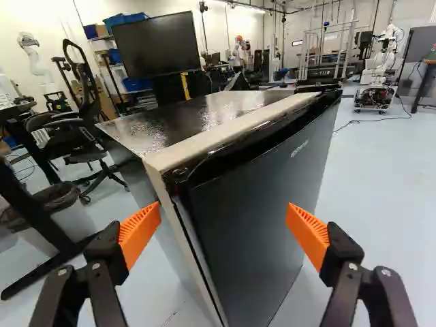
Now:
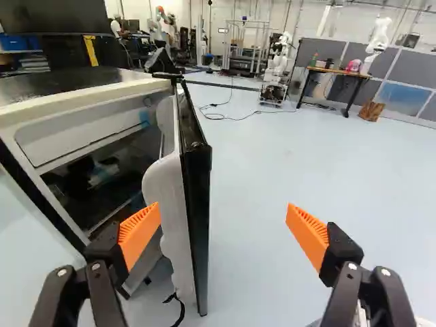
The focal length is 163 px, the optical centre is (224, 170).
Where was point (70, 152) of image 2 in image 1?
hidden
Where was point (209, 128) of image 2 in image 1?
hidden
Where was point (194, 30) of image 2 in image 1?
[267, 50]
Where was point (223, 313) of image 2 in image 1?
out of view
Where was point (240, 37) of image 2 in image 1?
[318, 45]
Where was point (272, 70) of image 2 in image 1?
[371, 71]
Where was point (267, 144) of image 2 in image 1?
[381, 163]
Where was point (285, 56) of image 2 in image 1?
[393, 51]
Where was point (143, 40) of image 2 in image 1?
[222, 69]
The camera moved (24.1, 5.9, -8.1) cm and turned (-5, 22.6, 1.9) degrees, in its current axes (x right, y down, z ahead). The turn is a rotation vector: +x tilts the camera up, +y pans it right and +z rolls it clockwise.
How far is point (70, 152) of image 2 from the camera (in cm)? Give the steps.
Match in image 1: hidden, so can't triangulate
Depth ≈ 41.0 cm
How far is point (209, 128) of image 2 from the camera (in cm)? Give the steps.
Match in image 1: hidden, so can't triangulate
Depth ≈ 219.9 cm
